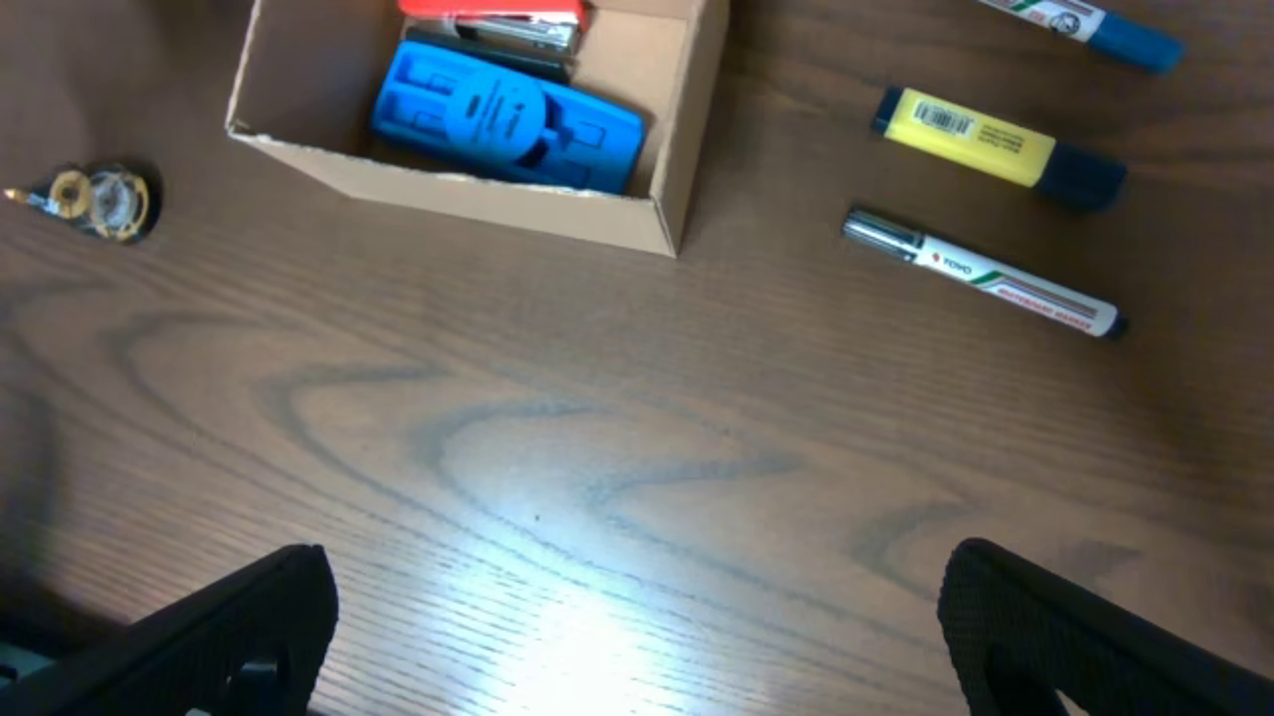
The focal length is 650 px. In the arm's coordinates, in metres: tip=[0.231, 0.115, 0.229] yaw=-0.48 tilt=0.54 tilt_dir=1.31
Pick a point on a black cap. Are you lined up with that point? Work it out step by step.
Black cap: pixel (1081, 179)
Spot straight below the gripper: (695, 470)
Gap right in the image ≈ 0.182 m
Gap up in the image ≈ 0.140 m
Image right, in the arm's axes = (cos(yaw), sin(yaw)) = (cos(-0.48), sin(-0.48)) = (0.887, -0.462)
Image up, in the arm's axes = (-sin(yaw), cos(yaw)) = (0.462, 0.887)
Move = gap right · image right + gap up · image up = 0.182 · (0.887, -0.462) + 0.140 · (0.462, 0.887) = (0.226, 0.040) m
New position = tip + move = (0.231, 0.115) + (0.226, 0.040) = (0.457, 0.155) m
Distance to move = √(0.226² + 0.040²) = 0.230 m
Lined up (within 0.02 m)? 0.230 ≥ 0.02, so no
